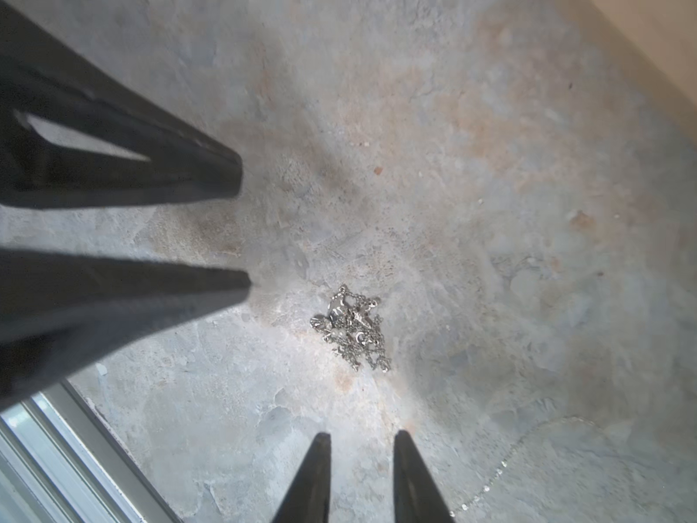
lens-to-point at <271, 434> distance ... 15.9 cm.
the point at <118, 447> depth ... 18.3 cm.
distance camera to the point at <491, 447> ... 13.3 cm.
